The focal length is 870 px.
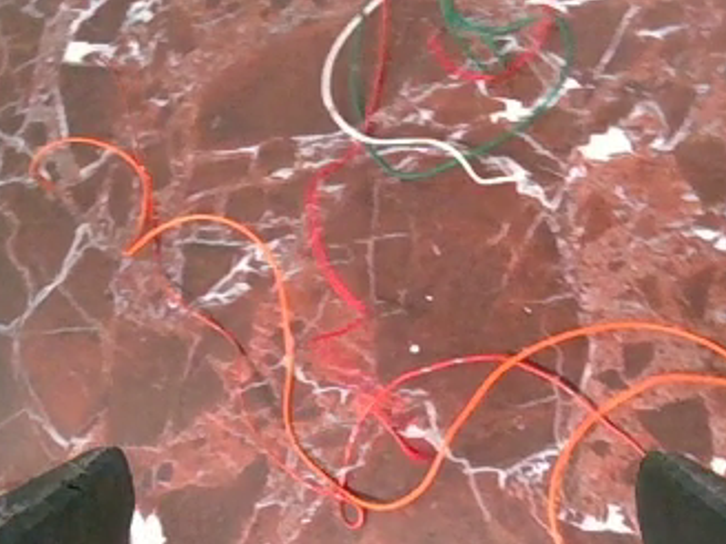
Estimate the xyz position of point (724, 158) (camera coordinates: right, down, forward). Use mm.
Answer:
(146, -46, 351)

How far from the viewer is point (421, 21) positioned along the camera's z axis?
459 millimetres

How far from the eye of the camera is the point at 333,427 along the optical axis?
0.40 m

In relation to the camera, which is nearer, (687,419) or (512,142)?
(687,419)

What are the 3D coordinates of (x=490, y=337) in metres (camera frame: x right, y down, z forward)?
(0.055, 0.029, 0.374)

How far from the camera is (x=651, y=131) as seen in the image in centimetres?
37.2

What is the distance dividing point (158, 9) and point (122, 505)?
479 mm

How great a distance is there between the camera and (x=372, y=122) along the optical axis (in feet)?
1.48

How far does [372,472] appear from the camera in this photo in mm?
378

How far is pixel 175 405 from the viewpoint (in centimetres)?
44.9

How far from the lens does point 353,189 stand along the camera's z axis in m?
0.44

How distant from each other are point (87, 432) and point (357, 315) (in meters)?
0.17

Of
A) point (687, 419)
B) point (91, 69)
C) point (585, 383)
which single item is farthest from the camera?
point (91, 69)

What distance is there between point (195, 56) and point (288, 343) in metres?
0.21

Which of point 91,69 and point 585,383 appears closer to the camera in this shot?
point 585,383

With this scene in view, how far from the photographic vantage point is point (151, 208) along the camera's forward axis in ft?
1.68

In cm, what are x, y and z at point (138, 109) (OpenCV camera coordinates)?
(-13.7, -9.8, 54.8)

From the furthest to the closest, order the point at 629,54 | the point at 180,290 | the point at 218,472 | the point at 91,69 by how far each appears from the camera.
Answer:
the point at 91,69, the point at 180,290, the point at 218,472, the point at 629,54

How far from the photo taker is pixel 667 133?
0.37m

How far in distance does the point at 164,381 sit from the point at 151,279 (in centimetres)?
6.4

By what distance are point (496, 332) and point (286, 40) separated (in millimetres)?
225

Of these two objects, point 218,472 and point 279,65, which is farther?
point 279,65

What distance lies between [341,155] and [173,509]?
0.20m
